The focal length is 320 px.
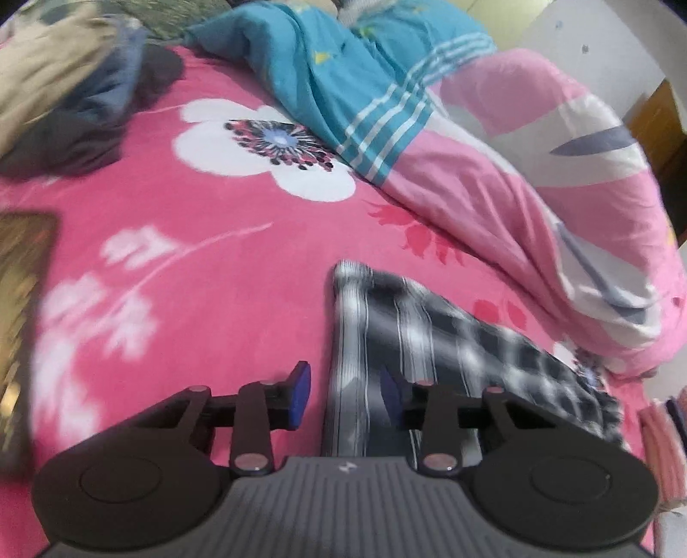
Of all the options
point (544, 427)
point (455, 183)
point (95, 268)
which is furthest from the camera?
point (455, 183)

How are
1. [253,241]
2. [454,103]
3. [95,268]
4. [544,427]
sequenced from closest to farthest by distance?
[544,427] → [95,268] → [253,241] → [454,103]

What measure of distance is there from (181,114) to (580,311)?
1.949 ft

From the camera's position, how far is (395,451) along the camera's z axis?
6.38 inches

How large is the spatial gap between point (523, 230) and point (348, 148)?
0.262 metres

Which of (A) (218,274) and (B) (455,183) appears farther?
(B) (455,183)

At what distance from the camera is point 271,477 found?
5.6 cm

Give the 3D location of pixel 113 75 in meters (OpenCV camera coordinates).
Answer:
(-0.186, -0.175, 0.160)

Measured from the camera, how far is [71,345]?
11.3cm

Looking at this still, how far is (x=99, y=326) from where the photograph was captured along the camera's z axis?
0.128 meters

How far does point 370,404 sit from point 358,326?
1.92 inches

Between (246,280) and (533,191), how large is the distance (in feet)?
1.311

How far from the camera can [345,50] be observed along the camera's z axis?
494mm

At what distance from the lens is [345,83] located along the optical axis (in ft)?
1.225

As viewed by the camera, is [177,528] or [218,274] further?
[218,274]

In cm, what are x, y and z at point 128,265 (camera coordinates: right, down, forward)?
(-12.8, -1.7, 15.7)

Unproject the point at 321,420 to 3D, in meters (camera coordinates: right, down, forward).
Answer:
(-0.013, 0.069, 0.165)

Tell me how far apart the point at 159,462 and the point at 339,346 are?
0.140 meters

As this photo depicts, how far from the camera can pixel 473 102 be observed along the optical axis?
485mm

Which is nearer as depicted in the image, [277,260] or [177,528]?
[177,528]

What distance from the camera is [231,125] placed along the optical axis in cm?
30.9

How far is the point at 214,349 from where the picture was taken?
0.159m

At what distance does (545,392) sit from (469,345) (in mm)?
127
